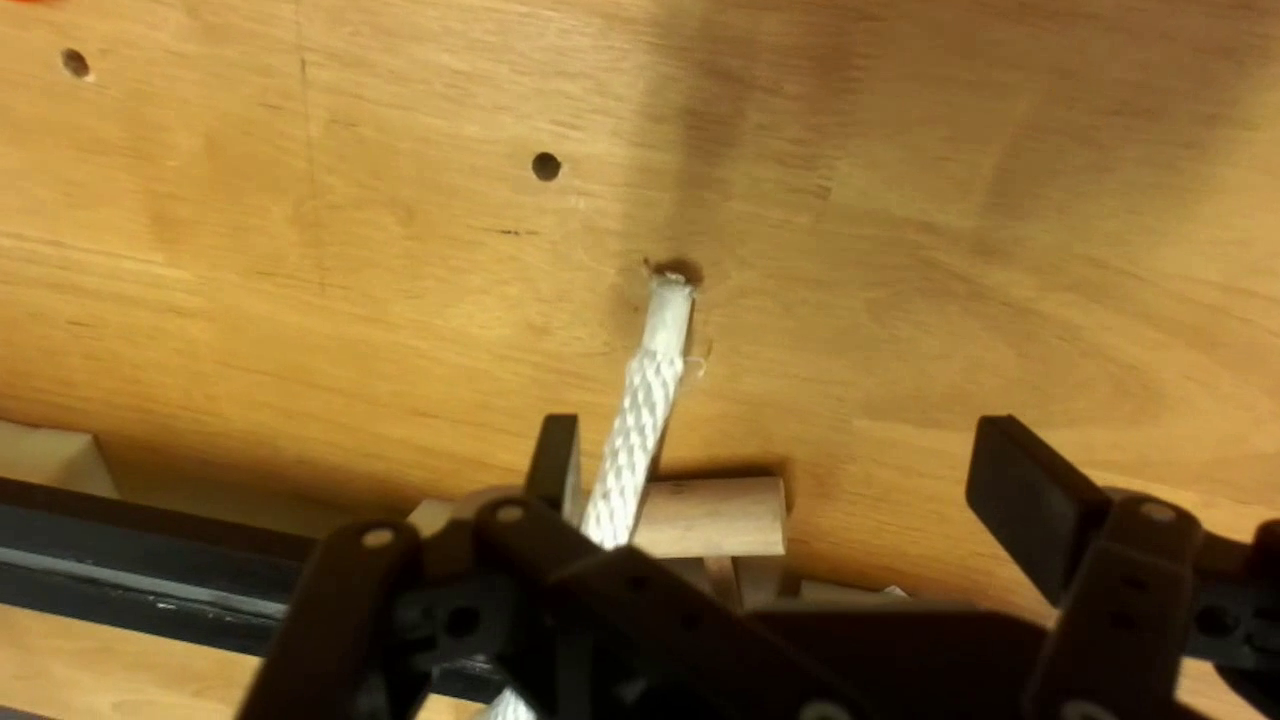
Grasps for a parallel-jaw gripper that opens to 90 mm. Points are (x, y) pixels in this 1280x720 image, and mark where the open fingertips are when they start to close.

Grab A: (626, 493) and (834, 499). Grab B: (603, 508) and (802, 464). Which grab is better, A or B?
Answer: B

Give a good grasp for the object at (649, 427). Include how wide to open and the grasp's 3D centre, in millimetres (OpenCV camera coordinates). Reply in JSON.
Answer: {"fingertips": [[597, 418], [809, 484]], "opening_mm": 83, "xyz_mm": [23, 33, 275]}

